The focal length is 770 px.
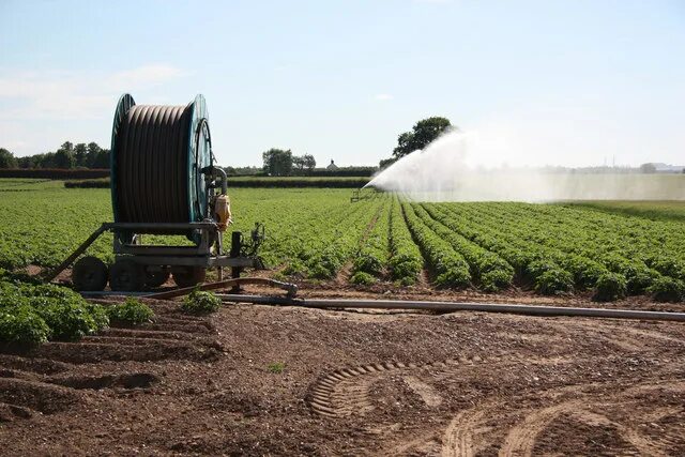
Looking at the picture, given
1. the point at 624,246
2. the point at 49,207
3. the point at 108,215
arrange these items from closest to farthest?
the point at 624,246 < the point at 108,215 < the point at 49,207

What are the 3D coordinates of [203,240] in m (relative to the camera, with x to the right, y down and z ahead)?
(-2.81, 0.24, 15.52)

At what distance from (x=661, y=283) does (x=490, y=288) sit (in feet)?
12.0

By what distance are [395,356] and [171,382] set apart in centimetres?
313

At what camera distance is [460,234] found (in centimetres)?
3112

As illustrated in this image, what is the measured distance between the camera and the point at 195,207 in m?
15.9

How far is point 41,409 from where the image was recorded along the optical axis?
312 inches

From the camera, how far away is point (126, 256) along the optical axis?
52.6ft

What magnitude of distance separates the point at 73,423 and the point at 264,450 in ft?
6.74

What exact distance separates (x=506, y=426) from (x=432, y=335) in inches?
158

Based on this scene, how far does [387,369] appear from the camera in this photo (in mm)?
9906

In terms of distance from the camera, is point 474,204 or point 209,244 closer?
point 209,244

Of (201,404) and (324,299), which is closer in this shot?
(201,404)

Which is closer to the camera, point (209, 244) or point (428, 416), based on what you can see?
point (428, 416)

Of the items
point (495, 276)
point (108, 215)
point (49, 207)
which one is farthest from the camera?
point (49, 207)

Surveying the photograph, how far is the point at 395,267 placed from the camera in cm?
1970

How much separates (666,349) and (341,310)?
18.5 ft

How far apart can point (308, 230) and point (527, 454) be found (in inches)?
1055

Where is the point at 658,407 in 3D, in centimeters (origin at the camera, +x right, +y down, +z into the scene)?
(342, 193, 829)

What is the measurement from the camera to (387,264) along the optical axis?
21.1 metres

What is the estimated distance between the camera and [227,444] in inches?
277

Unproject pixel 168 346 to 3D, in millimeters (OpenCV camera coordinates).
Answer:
(-2262, 1531, 9969)

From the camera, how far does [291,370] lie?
376 inches
